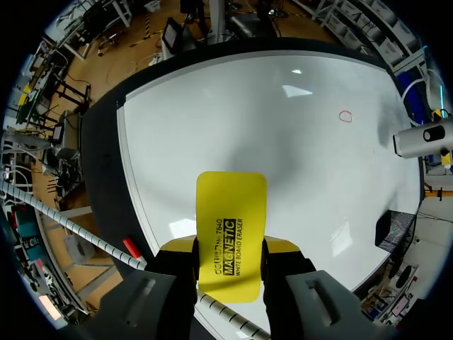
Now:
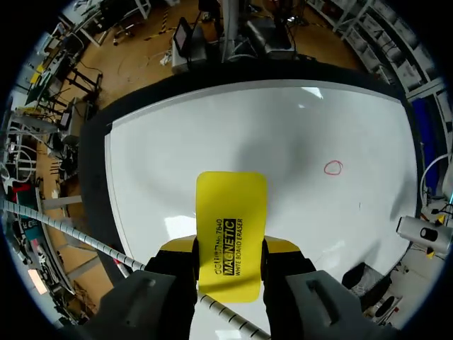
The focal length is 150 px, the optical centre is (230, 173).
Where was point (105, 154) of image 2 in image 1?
[117, 127]
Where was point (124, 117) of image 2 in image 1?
[140, 87]
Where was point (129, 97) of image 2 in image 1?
[143, 71]
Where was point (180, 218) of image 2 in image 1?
hidden
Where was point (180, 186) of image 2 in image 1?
[214, 138]
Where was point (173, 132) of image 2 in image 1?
[200, 91]
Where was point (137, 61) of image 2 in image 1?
[125, 68]
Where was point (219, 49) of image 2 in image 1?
[208, 45]
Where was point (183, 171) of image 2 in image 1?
[216, 123]
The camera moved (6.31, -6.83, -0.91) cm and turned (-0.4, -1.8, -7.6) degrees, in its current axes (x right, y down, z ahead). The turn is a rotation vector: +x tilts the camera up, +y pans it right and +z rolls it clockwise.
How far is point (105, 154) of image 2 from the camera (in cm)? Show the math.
Same point in image 1: (117, 127)
Lens distortion: too large to triangulate
Depth by eye ≈ 20.8 cm
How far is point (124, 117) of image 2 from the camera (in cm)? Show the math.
Same point in image 1: (140, 87)
Lens distortion: too large to triangulate
Depth by eye ≈ 20.9 cm
